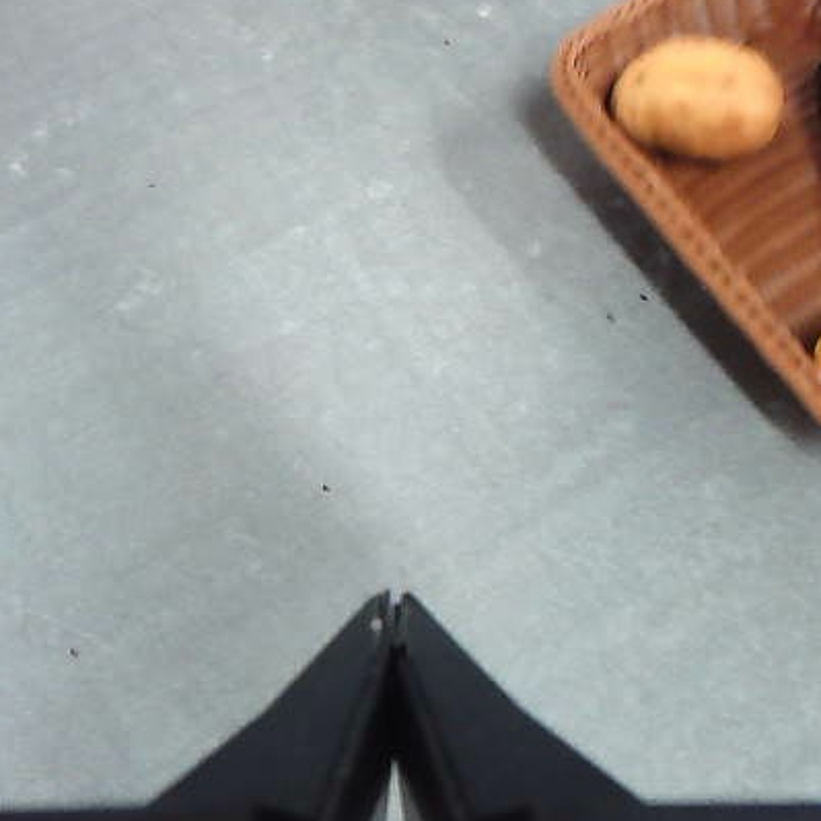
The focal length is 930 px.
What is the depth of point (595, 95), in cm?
55.2
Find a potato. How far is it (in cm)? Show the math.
Location: (698, 95)
Edges: (618, 80), (780, 113)
Span in pixels = sqrt((780 - 618)**2 + (113 - 80)**2) = 165 px
True span ~ 9.1 cm
Depth = focal length * true span / span in pixels = 930 * 9.1 / 165 = 51.3 cm
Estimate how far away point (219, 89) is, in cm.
63.4
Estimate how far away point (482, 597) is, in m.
0.463
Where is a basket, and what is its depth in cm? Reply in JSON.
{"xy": [768, 227], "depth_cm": 53.7}
